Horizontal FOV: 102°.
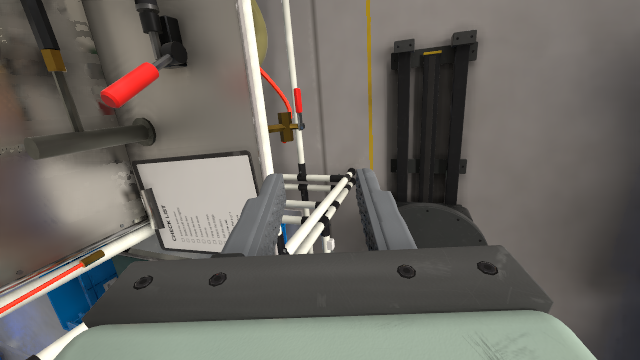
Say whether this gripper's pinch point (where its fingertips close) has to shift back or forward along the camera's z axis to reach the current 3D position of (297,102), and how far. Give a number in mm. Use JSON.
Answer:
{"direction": "forward", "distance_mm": 319}

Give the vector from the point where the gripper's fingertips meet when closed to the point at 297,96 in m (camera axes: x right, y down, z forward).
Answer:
(-0.042, -0.157, 0.316)

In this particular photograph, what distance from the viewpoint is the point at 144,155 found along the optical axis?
0.57 metres

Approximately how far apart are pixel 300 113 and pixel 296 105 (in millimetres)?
18

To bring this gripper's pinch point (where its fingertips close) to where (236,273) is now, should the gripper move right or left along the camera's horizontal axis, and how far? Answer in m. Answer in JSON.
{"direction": "left", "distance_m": 0.023}

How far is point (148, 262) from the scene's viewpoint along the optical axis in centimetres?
7.8

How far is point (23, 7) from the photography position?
1.243 feet

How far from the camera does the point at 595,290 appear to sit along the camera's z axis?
1.02 metres

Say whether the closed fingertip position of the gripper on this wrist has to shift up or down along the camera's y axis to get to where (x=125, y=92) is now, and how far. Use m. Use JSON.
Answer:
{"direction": "up", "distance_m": 0.117}

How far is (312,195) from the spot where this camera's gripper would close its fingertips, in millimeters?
1151

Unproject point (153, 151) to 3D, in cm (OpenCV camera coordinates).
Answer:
(-35.5, -6.1, 55.4)

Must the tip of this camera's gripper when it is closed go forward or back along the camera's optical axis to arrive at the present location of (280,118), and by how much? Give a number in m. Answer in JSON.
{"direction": "forward", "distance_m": 0.338}

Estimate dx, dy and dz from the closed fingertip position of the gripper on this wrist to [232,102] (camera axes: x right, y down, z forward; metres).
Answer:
(-0.153, -0.138, 0.289)

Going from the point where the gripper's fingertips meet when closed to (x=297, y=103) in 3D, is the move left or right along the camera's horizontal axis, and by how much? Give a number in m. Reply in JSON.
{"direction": "left", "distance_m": 0.042}

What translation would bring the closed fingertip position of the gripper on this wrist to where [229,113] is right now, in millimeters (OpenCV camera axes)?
(-161, -121, 298)

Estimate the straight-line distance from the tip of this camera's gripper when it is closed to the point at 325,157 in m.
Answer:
1.07

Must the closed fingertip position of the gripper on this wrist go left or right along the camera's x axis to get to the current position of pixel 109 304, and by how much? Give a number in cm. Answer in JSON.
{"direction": "left", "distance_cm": 5.3}

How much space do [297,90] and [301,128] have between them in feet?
0.23

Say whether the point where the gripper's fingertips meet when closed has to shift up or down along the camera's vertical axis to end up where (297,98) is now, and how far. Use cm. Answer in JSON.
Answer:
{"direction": "up", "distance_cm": 15.4}
